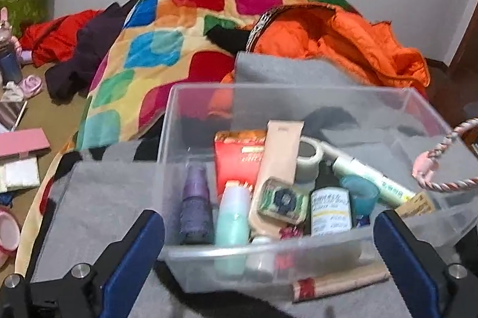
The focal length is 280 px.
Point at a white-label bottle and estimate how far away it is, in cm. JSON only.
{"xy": [330, 211], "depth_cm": 18.7}
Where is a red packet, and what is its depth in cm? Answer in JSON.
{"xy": [238, 161], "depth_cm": 23.9}
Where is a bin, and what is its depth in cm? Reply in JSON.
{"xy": [423, 105], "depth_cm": 26.3}
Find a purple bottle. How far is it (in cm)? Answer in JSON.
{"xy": [195, 206], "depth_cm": 19.6}
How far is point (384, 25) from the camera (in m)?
0.664
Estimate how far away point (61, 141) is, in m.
0.547
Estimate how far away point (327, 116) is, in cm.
28.4
